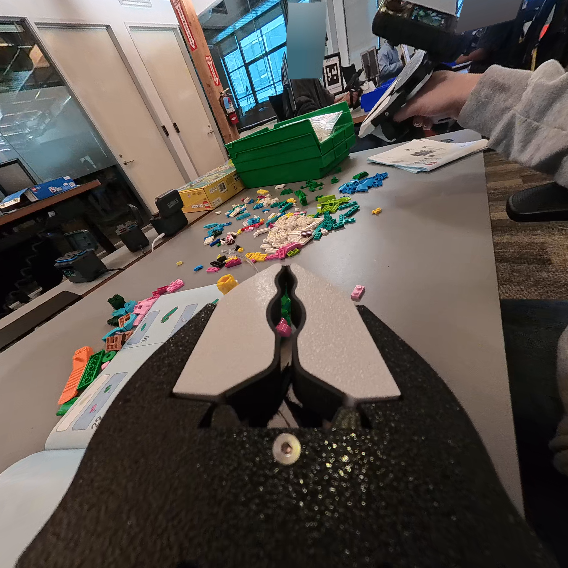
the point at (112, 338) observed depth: 0.3 m
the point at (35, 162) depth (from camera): 2.8 m
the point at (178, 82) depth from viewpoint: 4.1 m
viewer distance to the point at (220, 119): 3.3 m
